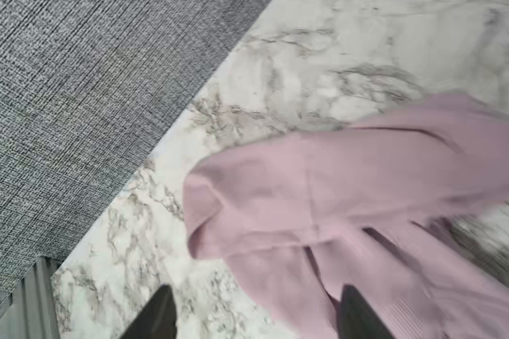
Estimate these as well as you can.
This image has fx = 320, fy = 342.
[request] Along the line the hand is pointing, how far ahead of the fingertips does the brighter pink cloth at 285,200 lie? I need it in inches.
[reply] About 7.7 inches.
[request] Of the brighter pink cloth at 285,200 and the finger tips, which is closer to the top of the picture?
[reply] The brighter pink cloth at 285,200.
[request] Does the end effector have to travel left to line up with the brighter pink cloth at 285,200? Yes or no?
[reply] No
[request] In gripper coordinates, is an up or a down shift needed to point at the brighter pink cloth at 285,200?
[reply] Down.
